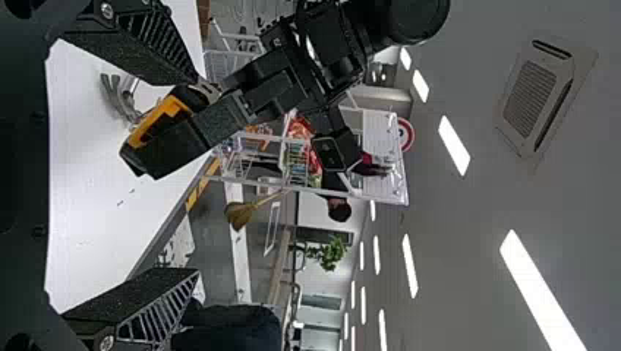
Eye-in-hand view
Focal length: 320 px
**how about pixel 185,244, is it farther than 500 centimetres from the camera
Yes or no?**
No.

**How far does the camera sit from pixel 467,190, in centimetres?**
373.2

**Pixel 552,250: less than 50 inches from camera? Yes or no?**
No.

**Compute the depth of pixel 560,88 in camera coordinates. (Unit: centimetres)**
227.3

